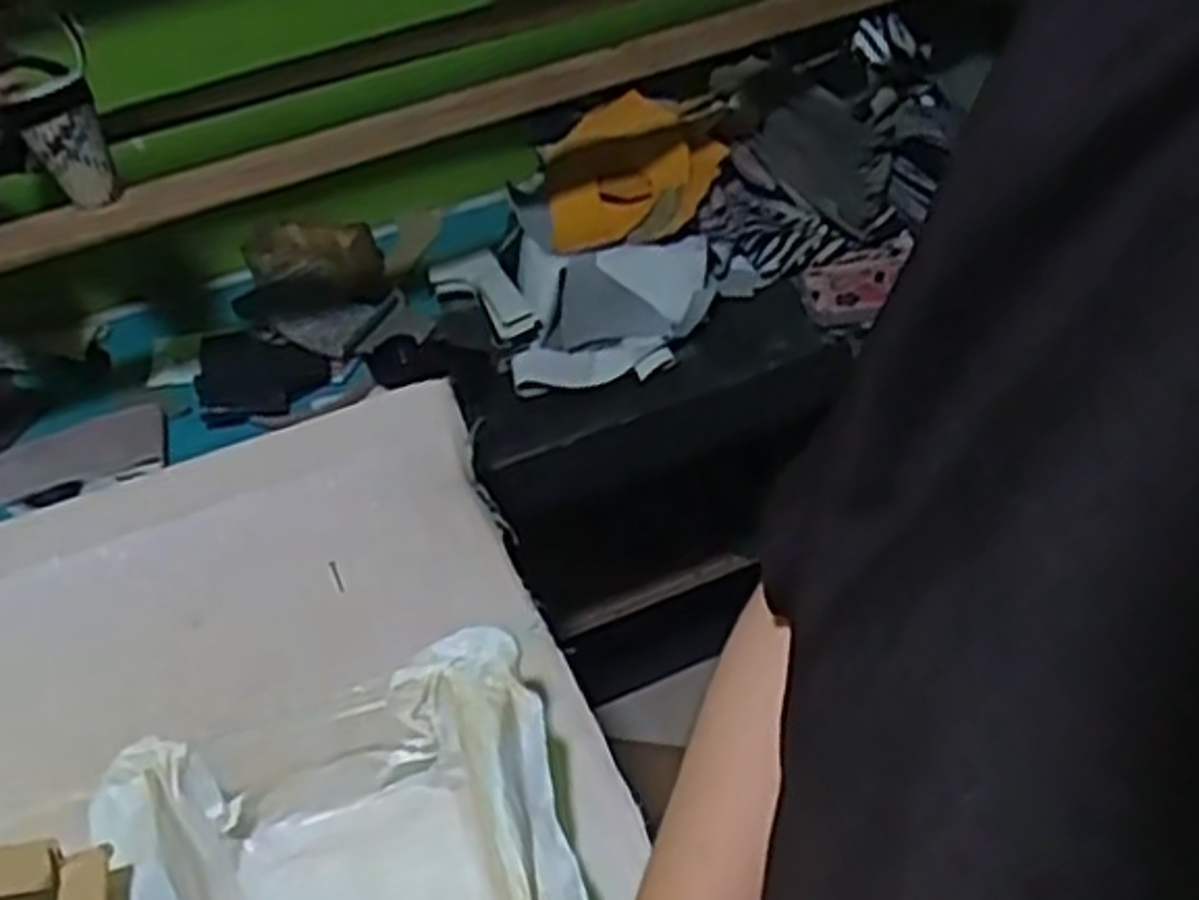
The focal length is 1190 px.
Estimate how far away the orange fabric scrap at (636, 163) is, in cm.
111.3
